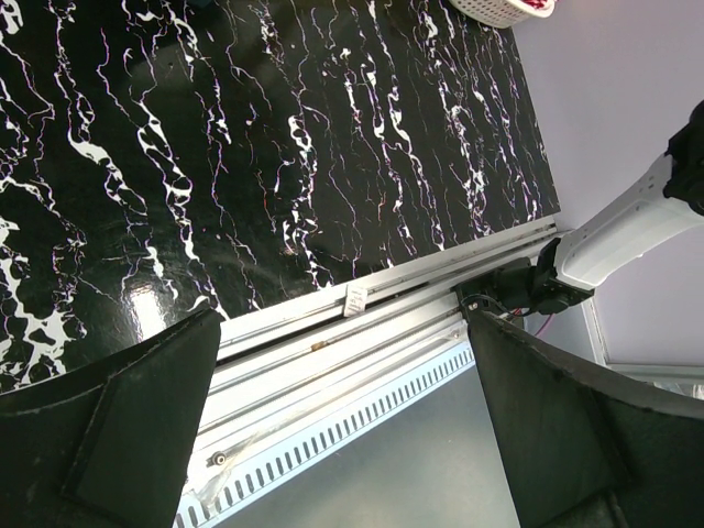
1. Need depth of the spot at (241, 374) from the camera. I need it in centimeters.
41.6 centimeters.
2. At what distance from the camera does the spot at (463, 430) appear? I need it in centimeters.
59.0 centimeters.
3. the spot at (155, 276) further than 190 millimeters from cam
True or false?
True.
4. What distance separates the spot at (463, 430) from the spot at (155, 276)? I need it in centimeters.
44.6 centimeters.
